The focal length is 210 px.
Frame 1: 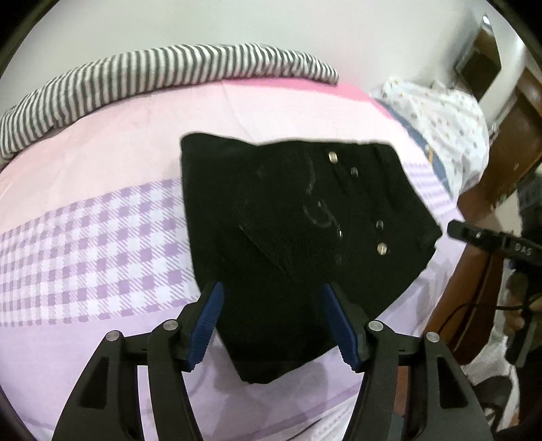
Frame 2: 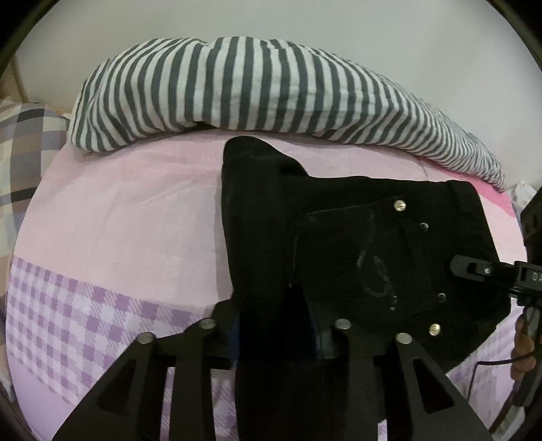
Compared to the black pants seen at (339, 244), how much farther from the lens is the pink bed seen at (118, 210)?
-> 21 millimetres.
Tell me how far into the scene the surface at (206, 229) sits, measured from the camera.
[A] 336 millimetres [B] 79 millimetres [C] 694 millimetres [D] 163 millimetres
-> D
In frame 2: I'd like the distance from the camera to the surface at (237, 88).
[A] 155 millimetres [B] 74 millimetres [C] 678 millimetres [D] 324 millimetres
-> A
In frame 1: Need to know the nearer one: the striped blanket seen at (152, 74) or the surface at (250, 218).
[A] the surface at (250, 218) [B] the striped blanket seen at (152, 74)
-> A
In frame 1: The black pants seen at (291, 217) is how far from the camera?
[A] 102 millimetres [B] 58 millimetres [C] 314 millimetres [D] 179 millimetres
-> D
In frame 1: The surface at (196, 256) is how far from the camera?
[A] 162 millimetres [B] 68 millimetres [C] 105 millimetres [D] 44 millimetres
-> A
